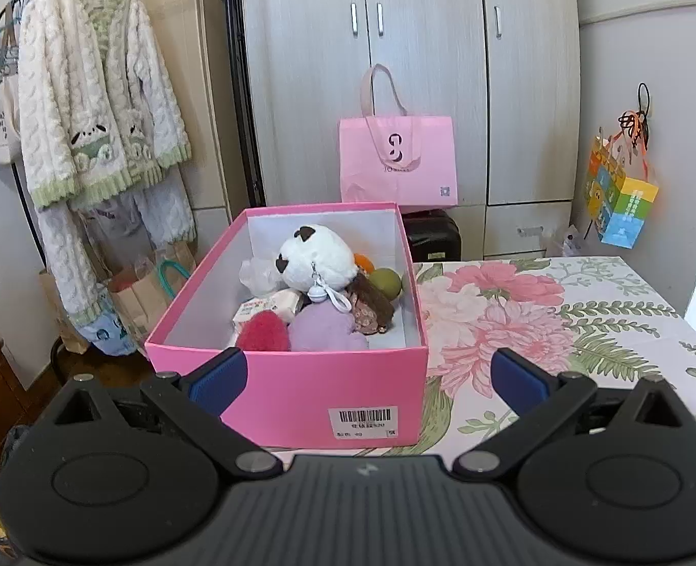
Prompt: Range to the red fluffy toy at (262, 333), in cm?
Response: That's 37.0 cm.

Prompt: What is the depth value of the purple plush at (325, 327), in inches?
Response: The camera is 14.6 in from the purple plush at (325, 327).

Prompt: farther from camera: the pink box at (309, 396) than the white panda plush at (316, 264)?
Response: No.

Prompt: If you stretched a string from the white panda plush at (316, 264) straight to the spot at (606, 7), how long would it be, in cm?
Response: Looks like 116.7 cm.

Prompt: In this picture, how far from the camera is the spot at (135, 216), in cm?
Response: 124.3 cm.

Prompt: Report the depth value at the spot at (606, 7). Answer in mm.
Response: Depth: 705 mm.

